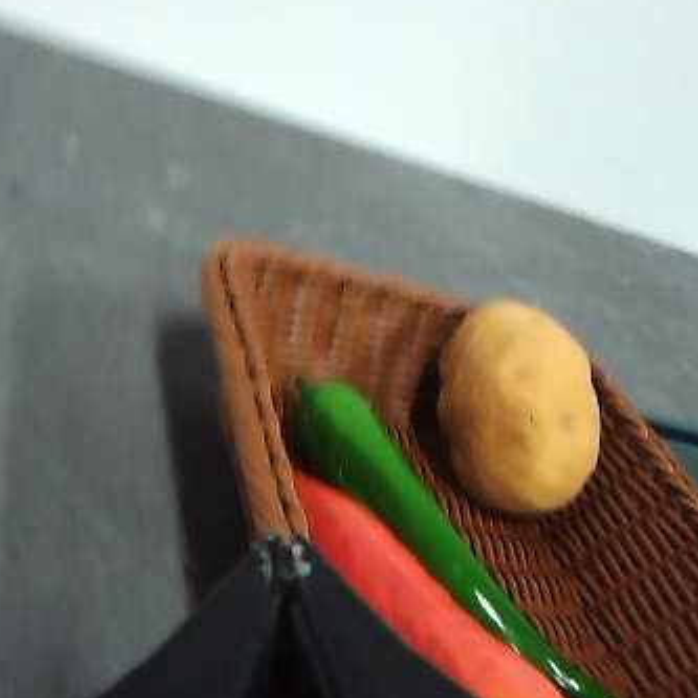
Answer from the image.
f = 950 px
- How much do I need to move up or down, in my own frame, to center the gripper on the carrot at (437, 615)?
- down 3.7 inches
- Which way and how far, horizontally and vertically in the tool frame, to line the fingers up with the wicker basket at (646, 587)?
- right 5.3 inches; down 5.0 inches
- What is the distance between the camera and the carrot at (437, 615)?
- 11.1 inches
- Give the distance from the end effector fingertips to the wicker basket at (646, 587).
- 10.8 inches
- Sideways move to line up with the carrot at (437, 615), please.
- right 1.7 inches
